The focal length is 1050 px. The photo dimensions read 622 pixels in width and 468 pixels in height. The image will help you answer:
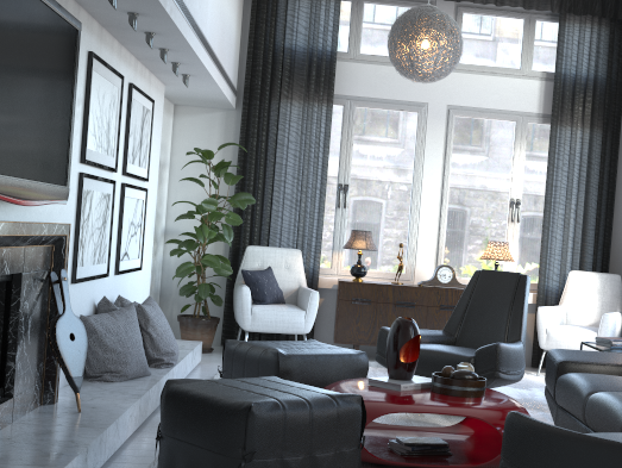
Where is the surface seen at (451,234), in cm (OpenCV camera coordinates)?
(115, 0, 859)

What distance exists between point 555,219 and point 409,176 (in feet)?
4.08

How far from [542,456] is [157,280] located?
5.67m

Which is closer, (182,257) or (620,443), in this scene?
(620,443)

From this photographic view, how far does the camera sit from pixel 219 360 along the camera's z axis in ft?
25.1

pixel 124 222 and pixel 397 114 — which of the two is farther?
pixel 397 114

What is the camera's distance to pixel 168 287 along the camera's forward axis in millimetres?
8588

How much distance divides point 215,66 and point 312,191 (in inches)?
72.0

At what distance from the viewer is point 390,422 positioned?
5.49 meters

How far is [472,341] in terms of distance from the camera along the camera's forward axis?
6290 mm

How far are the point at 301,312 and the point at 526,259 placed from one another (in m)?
2.03

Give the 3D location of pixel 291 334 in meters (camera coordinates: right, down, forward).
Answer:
(-0.14, 0.74, 7.85)

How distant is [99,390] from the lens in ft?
16.6

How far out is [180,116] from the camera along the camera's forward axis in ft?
28.2

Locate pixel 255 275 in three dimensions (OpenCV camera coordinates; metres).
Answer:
(-0.41, 0.31, 7.96)

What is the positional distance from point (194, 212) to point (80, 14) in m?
3.35

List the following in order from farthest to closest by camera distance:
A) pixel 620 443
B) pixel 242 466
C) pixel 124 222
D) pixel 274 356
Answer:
pixel 124 222
pixel 274 356
pixel 242 466
pixel 620 443

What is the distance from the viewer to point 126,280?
652 centimetres

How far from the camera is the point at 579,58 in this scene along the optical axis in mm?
8412

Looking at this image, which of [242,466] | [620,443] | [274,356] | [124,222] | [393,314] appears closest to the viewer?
[620,443]

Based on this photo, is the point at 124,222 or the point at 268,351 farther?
the point at 124,222

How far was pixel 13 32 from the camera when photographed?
3.52 metres

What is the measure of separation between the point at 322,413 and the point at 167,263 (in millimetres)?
4970
